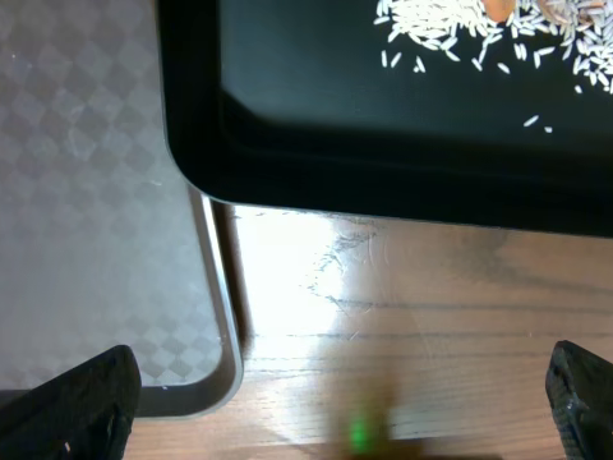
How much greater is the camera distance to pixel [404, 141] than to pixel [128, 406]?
9.2 centimeters.
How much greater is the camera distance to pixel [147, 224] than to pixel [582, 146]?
3.3 centimeters.
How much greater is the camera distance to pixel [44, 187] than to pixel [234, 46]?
3.5 centimeters.
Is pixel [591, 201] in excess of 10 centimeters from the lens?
Yes.
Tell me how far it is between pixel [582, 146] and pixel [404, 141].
8.4 centimeters.
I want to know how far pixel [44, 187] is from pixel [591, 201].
26.5 centimeters.
